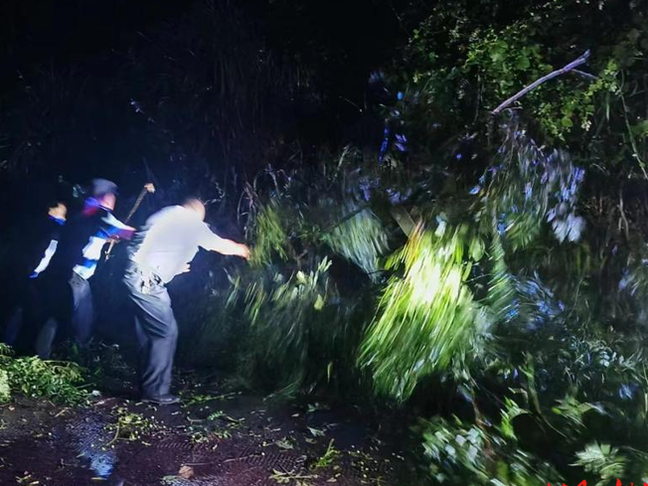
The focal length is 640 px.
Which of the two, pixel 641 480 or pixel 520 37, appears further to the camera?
pixel 520 37

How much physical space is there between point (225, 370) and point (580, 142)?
4.01 metres

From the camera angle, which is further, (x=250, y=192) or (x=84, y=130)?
(x=84, y=130)

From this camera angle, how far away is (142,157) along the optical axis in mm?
7218

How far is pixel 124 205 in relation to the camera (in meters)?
7.29

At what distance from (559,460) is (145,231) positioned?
3113 mm

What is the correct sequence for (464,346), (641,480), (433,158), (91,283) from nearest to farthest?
(641,480)
(464,346)
(433,158)
(91,283)

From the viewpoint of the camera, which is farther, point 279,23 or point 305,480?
point 279,23

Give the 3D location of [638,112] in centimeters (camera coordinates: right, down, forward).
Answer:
(303, -127, 665)

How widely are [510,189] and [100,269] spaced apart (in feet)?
14.0

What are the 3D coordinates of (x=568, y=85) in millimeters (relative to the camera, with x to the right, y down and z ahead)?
(2214, -1437, 6151)

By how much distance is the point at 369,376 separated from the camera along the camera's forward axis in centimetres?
470

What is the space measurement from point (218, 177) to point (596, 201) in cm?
378

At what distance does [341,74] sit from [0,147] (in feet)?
15.3

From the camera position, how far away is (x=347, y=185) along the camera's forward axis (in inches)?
224

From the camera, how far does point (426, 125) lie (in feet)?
18.7

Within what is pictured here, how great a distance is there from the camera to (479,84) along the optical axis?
19.2 feet

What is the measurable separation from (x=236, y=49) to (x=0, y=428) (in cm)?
428

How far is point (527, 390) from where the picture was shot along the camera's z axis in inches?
161

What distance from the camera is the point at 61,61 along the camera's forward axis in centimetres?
854

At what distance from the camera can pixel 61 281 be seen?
20.1 ft

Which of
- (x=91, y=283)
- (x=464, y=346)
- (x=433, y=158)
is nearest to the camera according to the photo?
(x=464, y=346)

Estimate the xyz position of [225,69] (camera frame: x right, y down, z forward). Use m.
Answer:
(-1.02, -1.79, 6.46)
